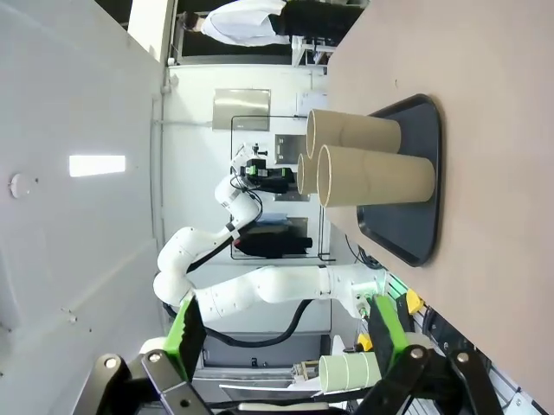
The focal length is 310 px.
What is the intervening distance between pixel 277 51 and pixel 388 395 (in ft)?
15.50

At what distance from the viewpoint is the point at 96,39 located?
2200 millimetres

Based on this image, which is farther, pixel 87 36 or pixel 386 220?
pixel 87 36

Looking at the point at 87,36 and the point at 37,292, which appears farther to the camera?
the point at 87,36

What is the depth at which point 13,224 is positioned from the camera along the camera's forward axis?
1413 millimetres

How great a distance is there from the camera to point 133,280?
3.22m

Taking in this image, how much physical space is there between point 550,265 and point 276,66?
14.697 ft

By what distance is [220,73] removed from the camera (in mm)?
4093

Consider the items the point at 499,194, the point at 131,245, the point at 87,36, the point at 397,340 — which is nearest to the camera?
the point at 397,340

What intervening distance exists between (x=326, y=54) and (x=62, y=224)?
307.6 centimetres

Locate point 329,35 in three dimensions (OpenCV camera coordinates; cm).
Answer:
(37.1, -140.8, 214.3)

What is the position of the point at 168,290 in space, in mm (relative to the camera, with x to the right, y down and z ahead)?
(-389, 257, 1015)

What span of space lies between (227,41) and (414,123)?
2.37 meters

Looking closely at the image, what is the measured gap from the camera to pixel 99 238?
2.53m

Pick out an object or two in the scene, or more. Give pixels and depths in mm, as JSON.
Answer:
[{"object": "tray", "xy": [415, 233], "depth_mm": 460}, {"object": "cups", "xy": [376, 186], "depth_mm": 395}]

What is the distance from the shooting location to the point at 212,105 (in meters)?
4.12

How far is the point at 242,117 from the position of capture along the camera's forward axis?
4.14 meters

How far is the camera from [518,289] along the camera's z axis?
0.787 feet
